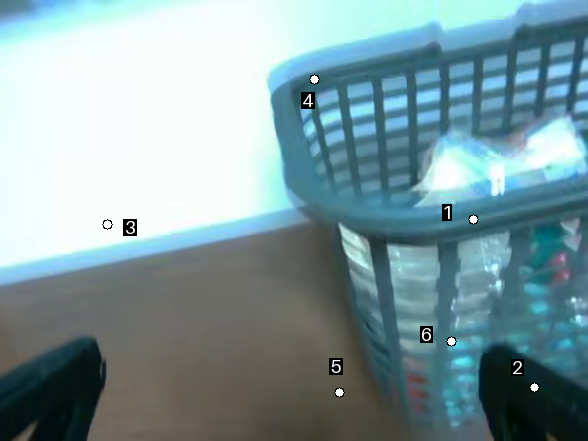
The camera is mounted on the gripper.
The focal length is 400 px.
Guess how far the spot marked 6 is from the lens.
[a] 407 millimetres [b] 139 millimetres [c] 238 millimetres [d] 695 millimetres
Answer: [c] 238 millimetres
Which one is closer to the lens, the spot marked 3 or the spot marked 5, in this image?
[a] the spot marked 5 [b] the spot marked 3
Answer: [a] the spot marked 5
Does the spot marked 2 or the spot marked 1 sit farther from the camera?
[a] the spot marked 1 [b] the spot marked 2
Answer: [a] the spot marked 1
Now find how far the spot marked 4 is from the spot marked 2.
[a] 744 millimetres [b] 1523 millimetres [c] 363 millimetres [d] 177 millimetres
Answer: [c] 363 millimetres
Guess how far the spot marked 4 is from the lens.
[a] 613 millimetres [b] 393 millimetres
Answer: [b] 393 millimetres
